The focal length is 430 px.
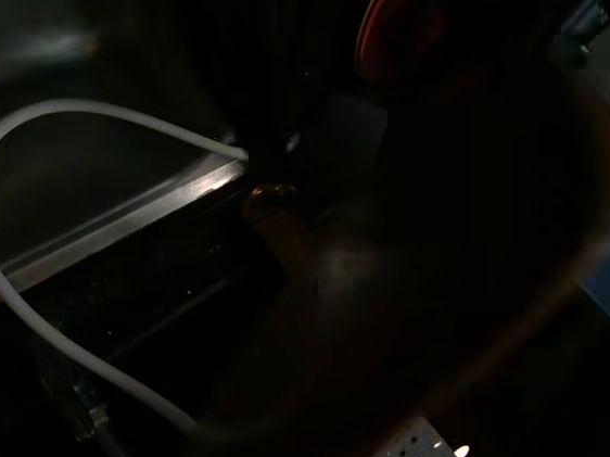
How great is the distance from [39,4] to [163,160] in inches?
7.32

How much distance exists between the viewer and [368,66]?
387 mm

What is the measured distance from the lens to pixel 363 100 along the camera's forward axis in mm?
424

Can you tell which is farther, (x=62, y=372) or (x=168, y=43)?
(x=168, y=43)

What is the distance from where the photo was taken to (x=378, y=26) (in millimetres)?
347

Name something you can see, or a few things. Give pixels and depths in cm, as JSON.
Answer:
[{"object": "white hose", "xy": [18, 305], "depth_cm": 35.5}]

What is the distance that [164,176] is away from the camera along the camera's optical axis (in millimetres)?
426

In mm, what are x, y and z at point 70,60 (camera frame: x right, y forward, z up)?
(-239, 440, 171)

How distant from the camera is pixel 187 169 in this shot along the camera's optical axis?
433mm

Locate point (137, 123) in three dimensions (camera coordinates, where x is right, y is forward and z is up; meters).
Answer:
(-0.164, 0.422, 0.103)

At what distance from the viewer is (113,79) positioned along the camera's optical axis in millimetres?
438

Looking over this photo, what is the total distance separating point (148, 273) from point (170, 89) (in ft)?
0.645

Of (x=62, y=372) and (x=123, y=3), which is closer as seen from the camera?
(x=62, y=372)

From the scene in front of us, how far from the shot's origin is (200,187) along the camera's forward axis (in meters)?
0.452

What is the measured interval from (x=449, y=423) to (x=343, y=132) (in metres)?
0.370

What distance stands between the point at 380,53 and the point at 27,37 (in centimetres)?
34.1

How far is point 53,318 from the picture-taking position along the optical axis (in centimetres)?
41.6
